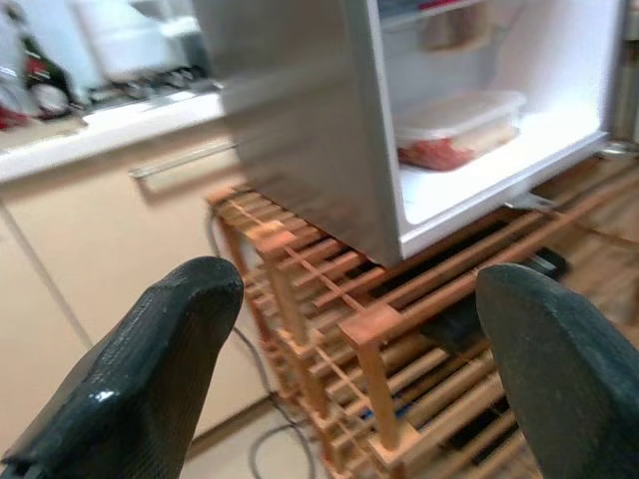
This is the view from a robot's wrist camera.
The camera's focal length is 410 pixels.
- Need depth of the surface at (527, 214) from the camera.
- Measured from the camera, the surface at (527, 214) is 50.2 centimetres away.
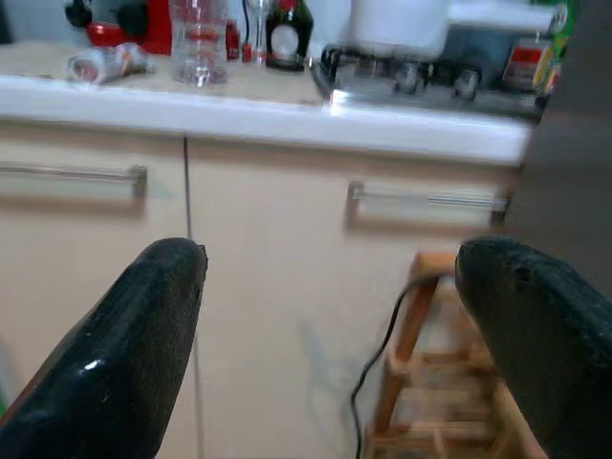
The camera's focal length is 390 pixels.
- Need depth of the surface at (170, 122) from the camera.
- Measured from the camera, the surface at (170, 122) is 40.5 centimetres away.
